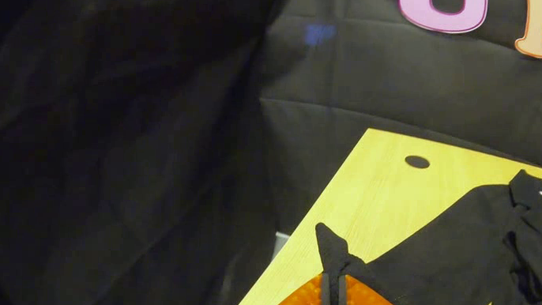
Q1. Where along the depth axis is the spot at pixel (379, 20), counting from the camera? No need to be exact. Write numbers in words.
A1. five hundred ninety-two millimetres

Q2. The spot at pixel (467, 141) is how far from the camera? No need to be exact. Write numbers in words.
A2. five hundred seventy-eight millimetres

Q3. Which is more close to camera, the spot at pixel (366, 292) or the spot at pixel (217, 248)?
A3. the spot at pixel (366, 292)

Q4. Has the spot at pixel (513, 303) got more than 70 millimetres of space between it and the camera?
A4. yes

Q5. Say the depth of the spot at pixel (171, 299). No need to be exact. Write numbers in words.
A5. four hundred sixty-six millimetres

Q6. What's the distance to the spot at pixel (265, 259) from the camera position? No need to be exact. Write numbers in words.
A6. one thousand six millimetres

